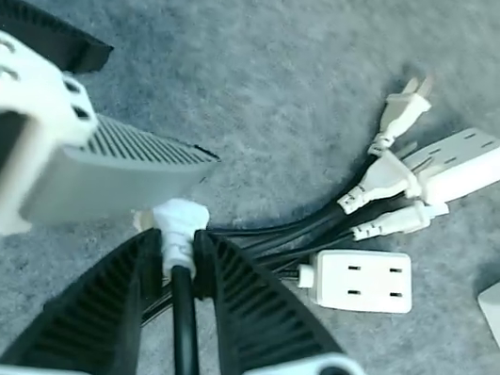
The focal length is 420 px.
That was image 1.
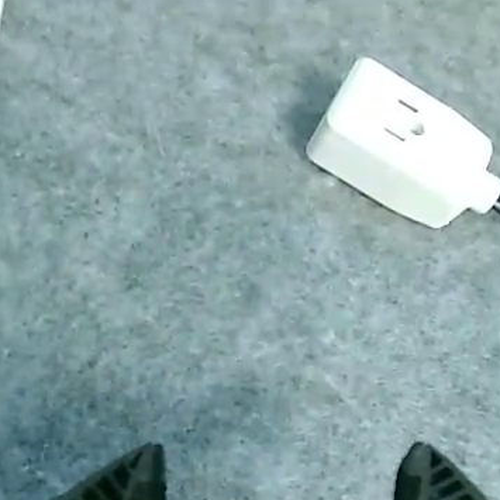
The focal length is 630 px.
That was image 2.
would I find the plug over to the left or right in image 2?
right
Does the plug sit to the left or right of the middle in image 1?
right
